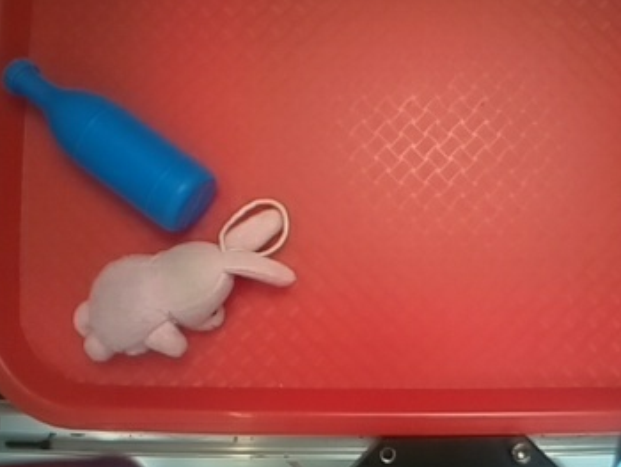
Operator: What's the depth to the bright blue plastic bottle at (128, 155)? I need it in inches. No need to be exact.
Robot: 10in
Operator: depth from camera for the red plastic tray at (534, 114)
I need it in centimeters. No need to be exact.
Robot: 29cm
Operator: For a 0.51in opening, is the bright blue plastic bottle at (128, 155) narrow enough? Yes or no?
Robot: no
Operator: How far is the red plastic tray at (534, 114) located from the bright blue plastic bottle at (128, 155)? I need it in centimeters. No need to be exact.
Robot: 19cm
